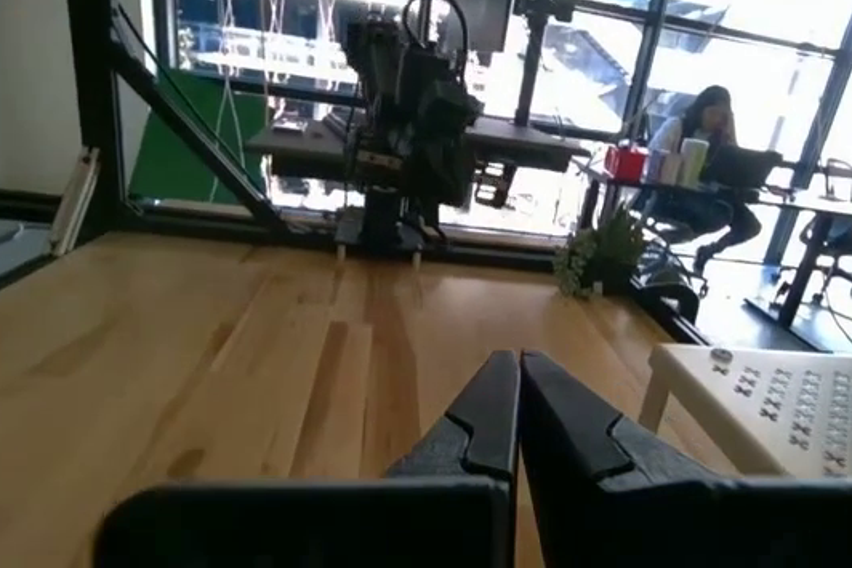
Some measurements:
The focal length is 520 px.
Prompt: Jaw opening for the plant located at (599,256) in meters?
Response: around 0.087m

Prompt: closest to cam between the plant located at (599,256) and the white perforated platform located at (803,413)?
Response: the white perforated platform

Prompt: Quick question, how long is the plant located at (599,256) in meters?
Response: around 0.132m

